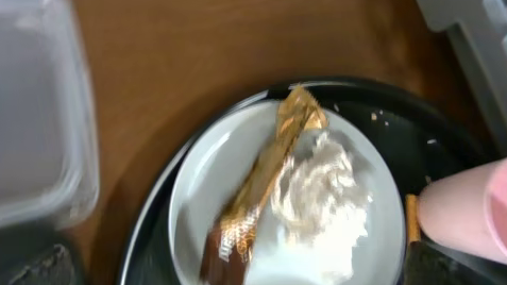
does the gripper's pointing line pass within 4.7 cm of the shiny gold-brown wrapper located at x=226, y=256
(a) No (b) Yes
(a)
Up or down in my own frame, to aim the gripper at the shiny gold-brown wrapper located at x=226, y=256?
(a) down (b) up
(a)
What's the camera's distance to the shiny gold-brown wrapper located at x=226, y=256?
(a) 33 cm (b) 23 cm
(b)
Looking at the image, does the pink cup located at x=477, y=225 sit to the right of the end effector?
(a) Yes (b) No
(a)
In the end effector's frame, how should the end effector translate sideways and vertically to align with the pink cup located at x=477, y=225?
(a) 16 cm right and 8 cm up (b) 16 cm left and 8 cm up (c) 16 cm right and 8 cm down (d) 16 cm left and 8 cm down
(c)
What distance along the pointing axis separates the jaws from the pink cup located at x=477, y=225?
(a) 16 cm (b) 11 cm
(b)
